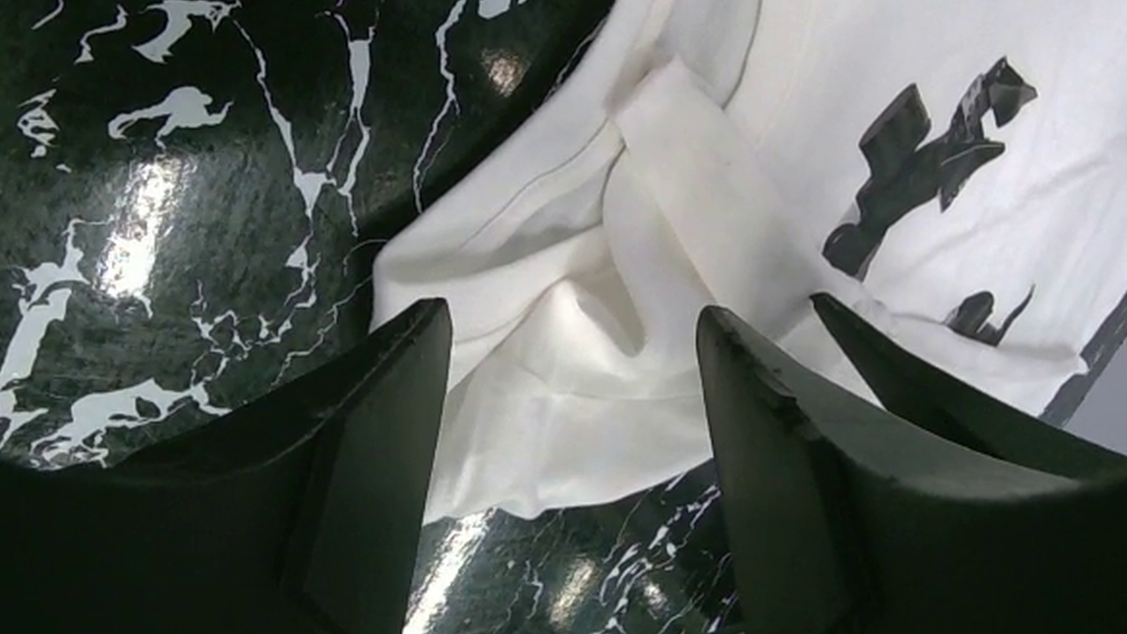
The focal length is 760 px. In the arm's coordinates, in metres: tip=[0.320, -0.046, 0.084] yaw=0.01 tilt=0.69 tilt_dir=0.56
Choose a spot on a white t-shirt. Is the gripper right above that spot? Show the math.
White t-shirt: at (886, 76)
Spot straight below the gripper: (417, 176)
Gap right in the picture: about 0.200 m
Gap up in the picture: about -0.009 m, ignoring height (the point only appears above the landing spot because of the viewpoint)
Picture right, in the arm's axes = (cos(yaw), sin(yaw)) = (cos(0.01), sin(0.01)) = (1.000, 0.010)
Picture up, in the arm's axes = (-sin(yaw), cos(yaw)) = (-0.010, 1.000)
Move = gap right * picture right + gap up * picture up = 0.200 * (1.000, 0.010) + (-0.009) * (-0.010, 1.000) = (0.200, -0.007) m
Target = tip + move = (0.320, -0.046) + (0.200, -0.007) = (0.520, -0.053) m
Distance to move = sqrt(0.200^2 + (-0.007)^2) = 0.200 m
Lined up (within 0.02 m)? 0.200 >= 0.02, so no
